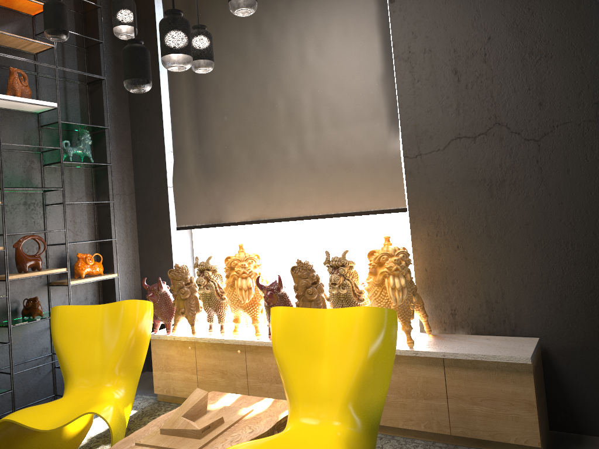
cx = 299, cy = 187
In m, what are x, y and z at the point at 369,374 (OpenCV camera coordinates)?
(0.32, 0.85, 2.33)

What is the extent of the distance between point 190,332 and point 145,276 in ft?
4.00

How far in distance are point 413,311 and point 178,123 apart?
2763 millimetres

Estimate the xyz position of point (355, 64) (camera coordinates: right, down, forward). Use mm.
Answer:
(411, -907, 3811)

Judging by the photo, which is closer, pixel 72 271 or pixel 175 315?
pixel 175 315

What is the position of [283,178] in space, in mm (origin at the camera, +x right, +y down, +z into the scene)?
(-123, -72, 4111)

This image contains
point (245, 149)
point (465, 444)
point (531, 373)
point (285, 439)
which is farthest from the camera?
point (245, 149)

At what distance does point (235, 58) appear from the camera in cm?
436

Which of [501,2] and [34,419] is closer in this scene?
[34,419]

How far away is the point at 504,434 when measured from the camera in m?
2.69

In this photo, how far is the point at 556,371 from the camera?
2926 millimetres

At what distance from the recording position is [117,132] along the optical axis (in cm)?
487

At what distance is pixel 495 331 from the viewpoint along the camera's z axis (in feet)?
10.2

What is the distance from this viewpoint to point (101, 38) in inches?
190

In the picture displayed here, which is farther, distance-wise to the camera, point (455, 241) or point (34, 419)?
point (455, 241)

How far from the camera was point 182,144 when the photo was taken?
4675mm

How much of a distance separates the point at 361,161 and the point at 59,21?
2124 millimetres

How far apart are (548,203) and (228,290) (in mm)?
2079

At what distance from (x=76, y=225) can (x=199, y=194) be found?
1139mm

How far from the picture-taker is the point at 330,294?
129 inches

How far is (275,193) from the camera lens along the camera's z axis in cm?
415

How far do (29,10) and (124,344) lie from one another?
2940 mm

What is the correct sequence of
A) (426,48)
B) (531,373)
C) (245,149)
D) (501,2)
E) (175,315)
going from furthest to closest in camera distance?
(245,149), (175,315), (426,48), (501,2), (531,373)
